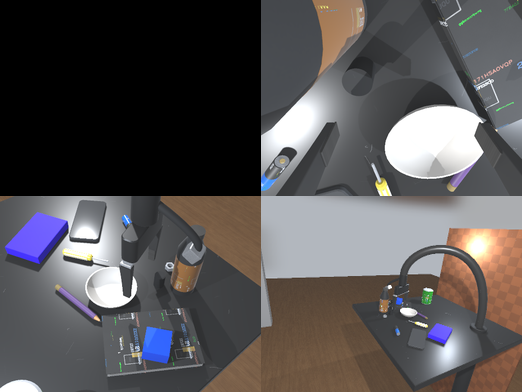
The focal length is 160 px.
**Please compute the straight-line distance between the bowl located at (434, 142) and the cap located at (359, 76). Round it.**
approx 13 centimeters

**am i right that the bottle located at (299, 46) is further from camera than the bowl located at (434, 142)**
No.

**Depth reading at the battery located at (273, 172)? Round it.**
20 centimeters from the camera.

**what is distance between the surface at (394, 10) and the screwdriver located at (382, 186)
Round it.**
roughly 22 centimeters

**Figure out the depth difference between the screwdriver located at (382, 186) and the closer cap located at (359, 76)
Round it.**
10 centimeters farther.

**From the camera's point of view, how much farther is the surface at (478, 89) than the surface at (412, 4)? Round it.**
2 centimeters behind.

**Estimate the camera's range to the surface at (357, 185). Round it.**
Its depth is about 25 centimeters.

